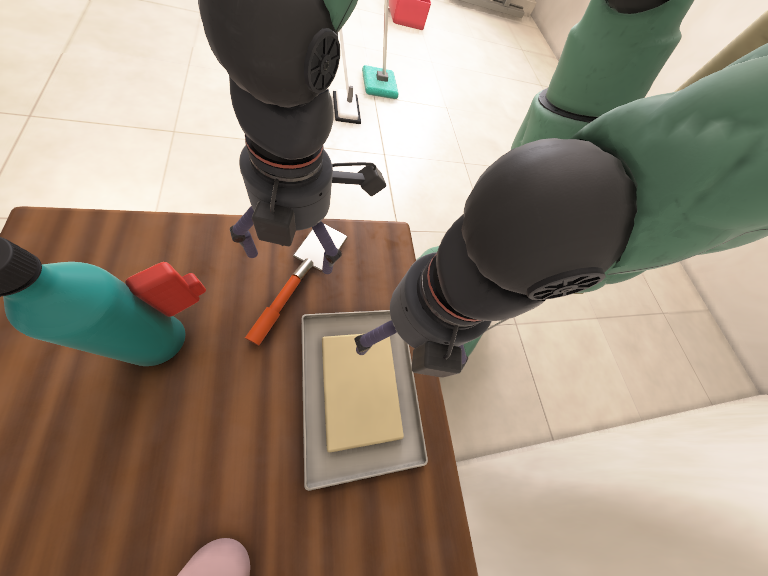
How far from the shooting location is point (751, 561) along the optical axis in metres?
0.387

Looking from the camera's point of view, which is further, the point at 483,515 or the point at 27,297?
the point at 483,515

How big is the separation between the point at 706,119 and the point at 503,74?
3.301 m

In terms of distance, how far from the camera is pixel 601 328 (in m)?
1.612

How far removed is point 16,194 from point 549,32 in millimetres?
4636

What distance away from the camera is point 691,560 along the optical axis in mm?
405

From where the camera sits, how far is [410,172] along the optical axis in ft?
5.741

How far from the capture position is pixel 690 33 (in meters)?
1.967

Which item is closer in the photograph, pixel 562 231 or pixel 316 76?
pixel 562 231

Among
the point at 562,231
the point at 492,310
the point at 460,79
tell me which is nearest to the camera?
the point at 562,231

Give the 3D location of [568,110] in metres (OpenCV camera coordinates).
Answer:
(0.306, -0.295, 0.454)

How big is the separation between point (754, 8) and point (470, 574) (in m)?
3.300

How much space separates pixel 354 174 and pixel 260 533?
0.416m

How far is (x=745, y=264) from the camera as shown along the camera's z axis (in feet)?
5.739

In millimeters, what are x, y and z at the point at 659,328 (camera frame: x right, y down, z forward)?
(1739, 256, 1727)

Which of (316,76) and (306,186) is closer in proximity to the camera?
(316,76)

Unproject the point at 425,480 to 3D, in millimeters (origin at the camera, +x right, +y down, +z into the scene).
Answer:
(56, 260, 369)

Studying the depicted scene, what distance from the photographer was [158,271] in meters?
0.271

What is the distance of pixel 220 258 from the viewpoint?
422 millimetres

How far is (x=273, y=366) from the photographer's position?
38.0 cm

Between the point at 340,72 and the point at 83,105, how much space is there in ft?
4.896

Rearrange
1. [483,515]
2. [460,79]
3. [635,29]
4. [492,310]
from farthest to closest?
1. [460,79]
2. [483,515]
3. [635,29]
4. [492,310]

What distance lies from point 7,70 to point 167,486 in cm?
233.3
